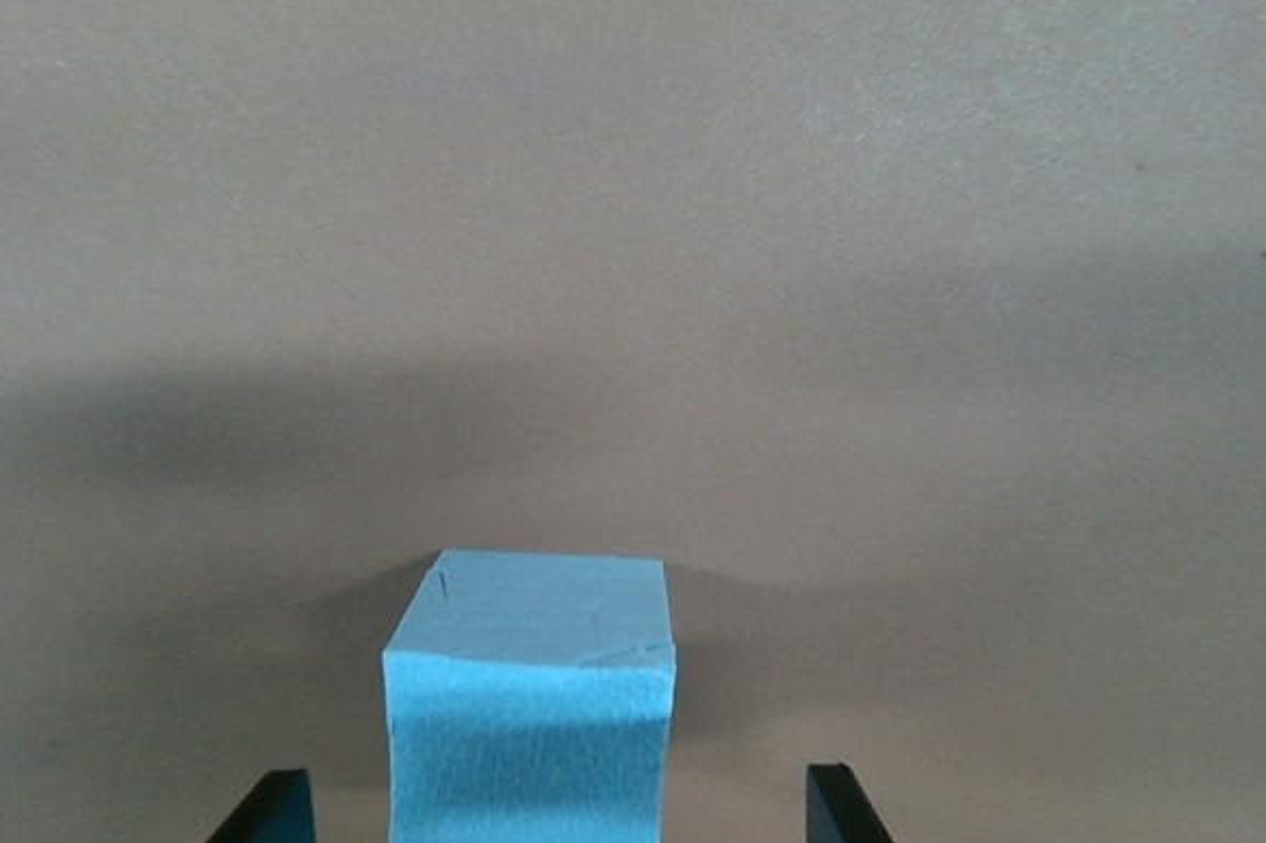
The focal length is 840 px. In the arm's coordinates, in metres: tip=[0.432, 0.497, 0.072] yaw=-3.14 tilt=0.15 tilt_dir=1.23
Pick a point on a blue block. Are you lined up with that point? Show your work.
Blue block: pixel (532, 737)
Spot straight below the gripper: (562, 775)
Gap right in the picture ~ -0.006 m
Gap up in the picture ~ 0.009 m
Picture right, in the arm's axes = (cos(yaw), sin(yaw)) = (cos(-3.14), sin(-3.14)) = (-1.000, -0.002)
Picture up, in the arm's axes = (-sin(yaw), cos(yaw)) = (0.002, -1.000)
Move = gap right * picture right + gap up * picture up = -0.006 * (-1.000, -0.002) + 0.009 * (0.002, -1.000) = (0.006, -0.009) m
Target = tip + move = (0.432, 0.497) + (0.006, -0.009) = (0.438, 0.488) m
Distance to move = sqrt(0.006**2 + (-0.009)**2) = 0.011 m
Lined up (within 0.02 m)? 0.011 < 0.02, so yes
